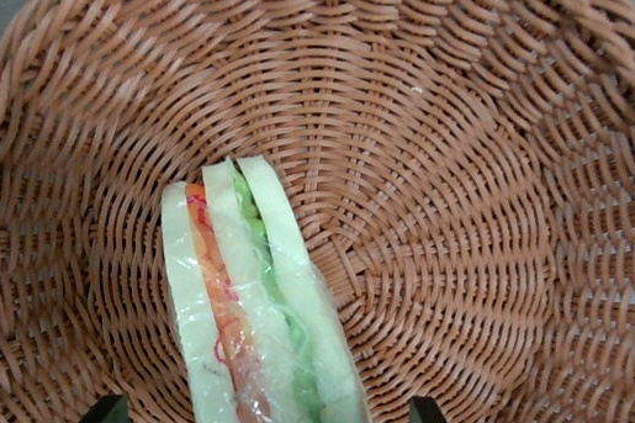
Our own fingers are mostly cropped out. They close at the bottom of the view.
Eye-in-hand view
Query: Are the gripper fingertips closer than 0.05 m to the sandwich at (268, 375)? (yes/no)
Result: Yes
